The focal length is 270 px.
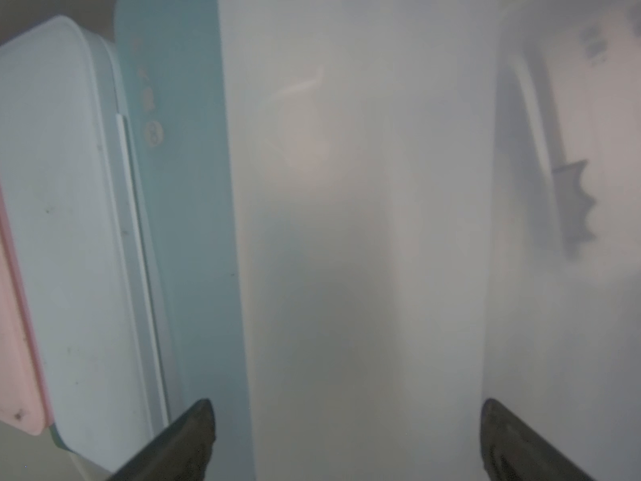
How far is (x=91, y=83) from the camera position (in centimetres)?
11.1

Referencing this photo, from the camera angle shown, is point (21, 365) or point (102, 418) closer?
point (102, 418)

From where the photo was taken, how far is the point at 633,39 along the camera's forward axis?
0.230 ft

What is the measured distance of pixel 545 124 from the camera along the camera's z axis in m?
0.080

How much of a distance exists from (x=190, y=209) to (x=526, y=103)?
0.122 metres

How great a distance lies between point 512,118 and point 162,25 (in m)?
0.124

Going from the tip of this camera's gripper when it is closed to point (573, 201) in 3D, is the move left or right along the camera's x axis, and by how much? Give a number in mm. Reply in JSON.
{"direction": "right", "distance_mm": 71}

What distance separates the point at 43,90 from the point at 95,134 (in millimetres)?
31

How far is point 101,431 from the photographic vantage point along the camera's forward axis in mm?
136

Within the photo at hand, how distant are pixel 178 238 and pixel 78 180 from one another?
4.7cm

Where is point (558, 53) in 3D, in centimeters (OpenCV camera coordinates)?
(7.0, -5.2, 7.7)

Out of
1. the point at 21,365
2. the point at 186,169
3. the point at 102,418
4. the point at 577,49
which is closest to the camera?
the point at 577,49

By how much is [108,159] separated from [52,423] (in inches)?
6.07

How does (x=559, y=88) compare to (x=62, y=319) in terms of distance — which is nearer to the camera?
(x=559, y=88)

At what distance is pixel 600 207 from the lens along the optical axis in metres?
0.076

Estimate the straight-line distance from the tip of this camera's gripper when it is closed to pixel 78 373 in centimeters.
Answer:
13.3

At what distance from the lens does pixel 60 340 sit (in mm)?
141

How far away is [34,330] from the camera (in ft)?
0.503

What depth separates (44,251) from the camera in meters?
0.136

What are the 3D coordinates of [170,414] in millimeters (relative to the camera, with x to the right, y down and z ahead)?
(-69, 76, 126)

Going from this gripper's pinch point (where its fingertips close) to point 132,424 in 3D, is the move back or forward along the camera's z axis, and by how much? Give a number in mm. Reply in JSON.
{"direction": "forward", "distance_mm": 31}

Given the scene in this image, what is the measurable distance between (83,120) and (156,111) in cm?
2.8

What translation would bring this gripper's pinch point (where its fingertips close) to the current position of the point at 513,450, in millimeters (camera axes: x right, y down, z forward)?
(46, -1, -25)

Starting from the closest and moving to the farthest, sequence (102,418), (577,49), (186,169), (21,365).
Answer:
(577,49) → (186,169) → (102,418) → (21,365)

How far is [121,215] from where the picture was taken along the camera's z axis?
0.117 metres

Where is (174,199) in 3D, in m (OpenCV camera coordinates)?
(-0.058, -0.015, 0.114)
